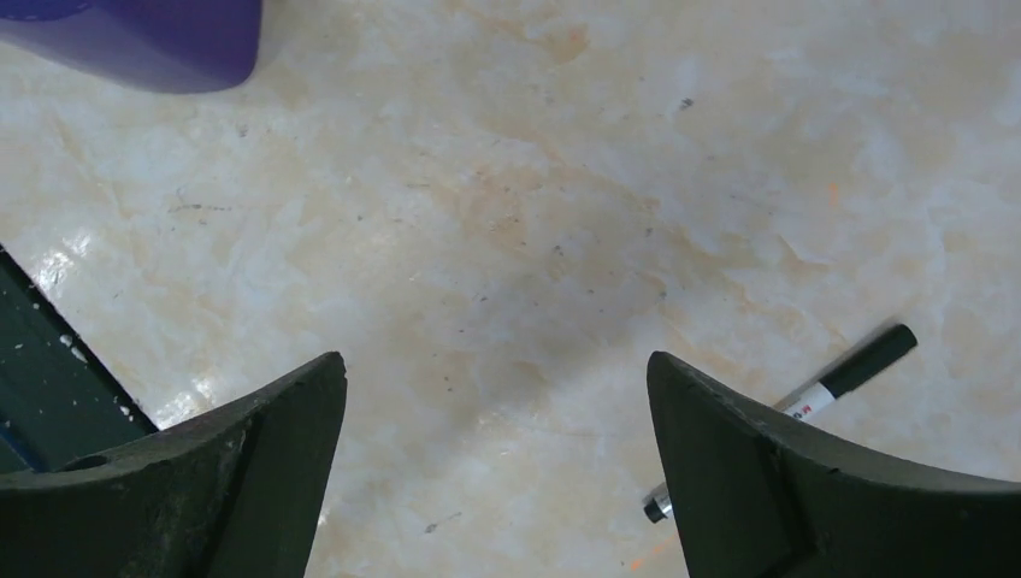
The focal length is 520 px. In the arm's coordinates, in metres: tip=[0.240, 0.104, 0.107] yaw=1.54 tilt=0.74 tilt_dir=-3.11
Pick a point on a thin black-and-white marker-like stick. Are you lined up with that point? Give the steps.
Thin black-and-white marker-like stick: at (895, 342)
Spot straight below the gripper: (512, 310)
Error right in the picture: about 0.171 m
Error up in the picture: about -0.011 m
Picture right, in the arm's axes = (cos(yaw), sin(yaw)) = (cos(1.54), sin(1.54)) = (0.031, 1.000)
Picture up, in the arm's axes = (-sin(yaw), cos(yaw)) = (-1.000, 0.031)
Move = error right * picture right + error up * picture up = 0.171 * (0.031, 1.000) + (-0.011) * (-1.000, 0.031) = (0.016, 0.171) m
New position = tip + move = (0.240, 0.104) + (0.016, 0.171) = (0.256, 0.275) m
Distance to move = sqrt(0.016^2 + 0.171^2) = 0.172 m
Lined up (within 0.02 m)? 0.172 >= 0.02, so no
